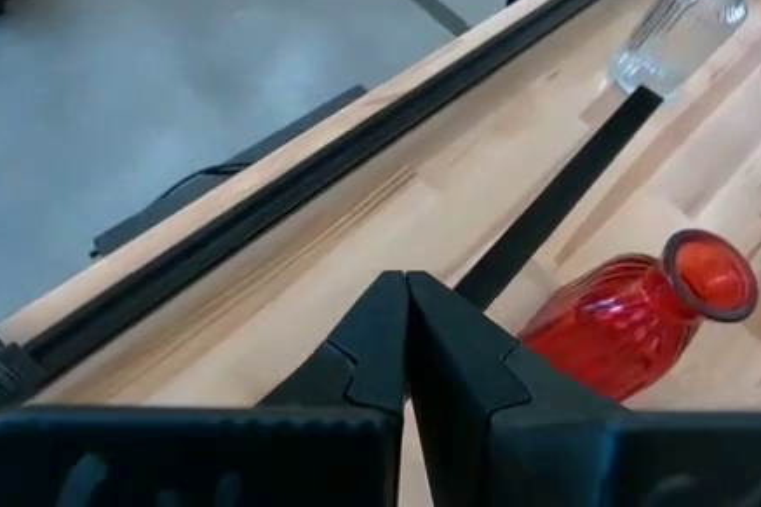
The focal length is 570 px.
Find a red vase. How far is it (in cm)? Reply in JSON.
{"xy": [634, 314], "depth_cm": 22.9}
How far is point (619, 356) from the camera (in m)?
0.240
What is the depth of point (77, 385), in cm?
29.4
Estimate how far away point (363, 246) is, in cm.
36.0
